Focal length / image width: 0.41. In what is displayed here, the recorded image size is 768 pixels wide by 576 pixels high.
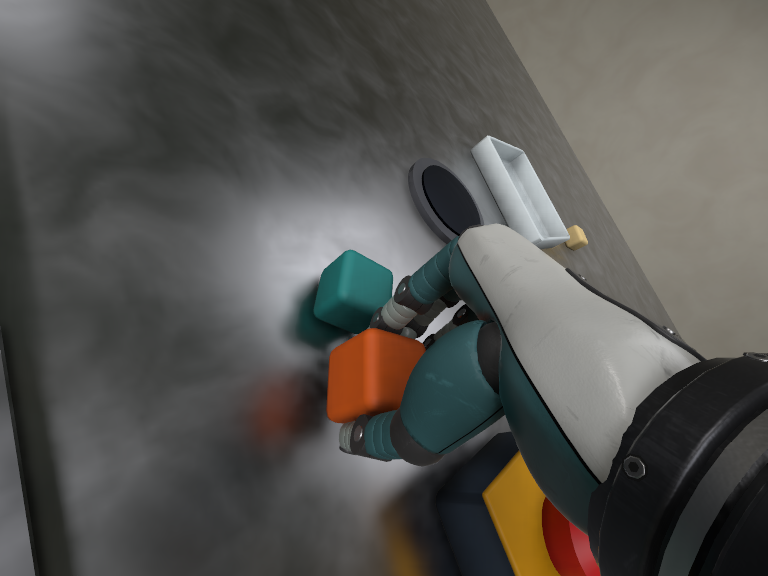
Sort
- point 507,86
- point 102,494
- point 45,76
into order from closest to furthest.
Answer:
point 102,494, point 45,76, point 507,86

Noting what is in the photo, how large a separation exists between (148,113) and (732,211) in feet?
12.038

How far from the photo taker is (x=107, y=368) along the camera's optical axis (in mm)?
143

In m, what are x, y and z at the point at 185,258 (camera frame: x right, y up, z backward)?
(-0.107, 0.016, -0.182)

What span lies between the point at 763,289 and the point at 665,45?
203.6 centimetres

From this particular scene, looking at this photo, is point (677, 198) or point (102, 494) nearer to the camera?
point (102, 494)

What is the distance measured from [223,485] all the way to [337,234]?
0.576 feet

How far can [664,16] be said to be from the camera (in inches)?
105.22

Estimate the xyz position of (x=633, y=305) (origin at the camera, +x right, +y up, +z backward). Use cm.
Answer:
(59.8, -4.2, -80.7)

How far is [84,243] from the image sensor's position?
0.510ft

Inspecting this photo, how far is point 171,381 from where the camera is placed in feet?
0.509

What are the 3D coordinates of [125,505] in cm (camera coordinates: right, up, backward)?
(-9.9, -8.4, -12.9)

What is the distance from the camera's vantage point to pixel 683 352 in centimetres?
7.1

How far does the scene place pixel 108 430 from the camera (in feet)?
0.443

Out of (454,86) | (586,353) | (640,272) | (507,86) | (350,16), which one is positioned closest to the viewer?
(586,353)

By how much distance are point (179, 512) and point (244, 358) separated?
0.069m

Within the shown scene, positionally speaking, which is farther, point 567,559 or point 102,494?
point 567,559

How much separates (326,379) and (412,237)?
17.3 centimetres

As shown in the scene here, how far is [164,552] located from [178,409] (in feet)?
0.174

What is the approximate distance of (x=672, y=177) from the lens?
275.8 cm

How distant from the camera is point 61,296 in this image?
0.143 meters

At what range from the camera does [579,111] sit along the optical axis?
3144 mm

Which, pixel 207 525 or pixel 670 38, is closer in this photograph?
pixel 207 525
